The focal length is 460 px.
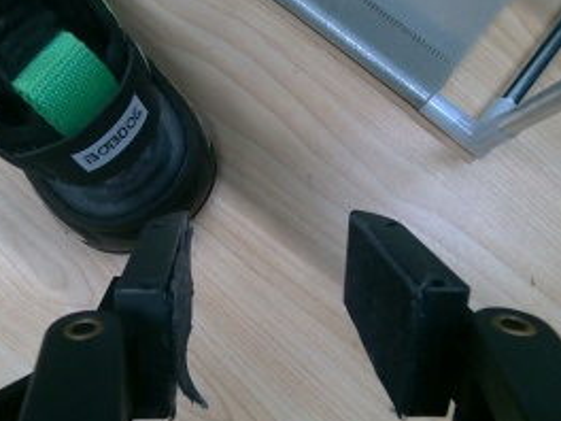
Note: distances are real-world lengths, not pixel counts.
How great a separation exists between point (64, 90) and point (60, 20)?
87mm

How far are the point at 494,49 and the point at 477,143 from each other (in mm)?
53

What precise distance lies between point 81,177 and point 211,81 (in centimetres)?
9.8

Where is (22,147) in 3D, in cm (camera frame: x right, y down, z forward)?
(-7.1, -1.7, 12.0)

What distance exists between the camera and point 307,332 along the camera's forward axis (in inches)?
7.83

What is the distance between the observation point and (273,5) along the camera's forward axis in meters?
0.221

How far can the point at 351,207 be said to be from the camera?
21.0 cm

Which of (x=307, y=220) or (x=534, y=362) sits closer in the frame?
(x=534, y=362)

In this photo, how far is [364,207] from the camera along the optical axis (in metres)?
0.211

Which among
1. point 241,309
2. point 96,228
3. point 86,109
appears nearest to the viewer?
point 86,109

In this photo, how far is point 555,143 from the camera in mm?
229

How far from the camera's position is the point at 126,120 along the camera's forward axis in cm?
12.6

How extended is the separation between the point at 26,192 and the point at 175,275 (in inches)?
5.74

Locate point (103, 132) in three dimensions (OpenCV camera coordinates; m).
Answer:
(-0.048, -0.021, 0.121)

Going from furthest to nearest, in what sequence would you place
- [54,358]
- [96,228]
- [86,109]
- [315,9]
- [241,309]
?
[315,9] → [241,309] → [96,228] → [86,109] → [54,358]

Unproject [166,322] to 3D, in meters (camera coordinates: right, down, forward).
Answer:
(-0.018, 0.018, 0.072)

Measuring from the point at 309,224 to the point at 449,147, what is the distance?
0.075 meters

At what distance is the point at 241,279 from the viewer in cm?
19.8

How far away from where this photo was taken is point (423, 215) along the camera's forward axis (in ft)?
0.704

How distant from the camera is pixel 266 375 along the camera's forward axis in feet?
0.636

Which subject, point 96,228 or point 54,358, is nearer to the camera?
point 54,358

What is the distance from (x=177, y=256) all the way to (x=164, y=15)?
0.165 m

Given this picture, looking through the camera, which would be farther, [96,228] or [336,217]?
[336,217]
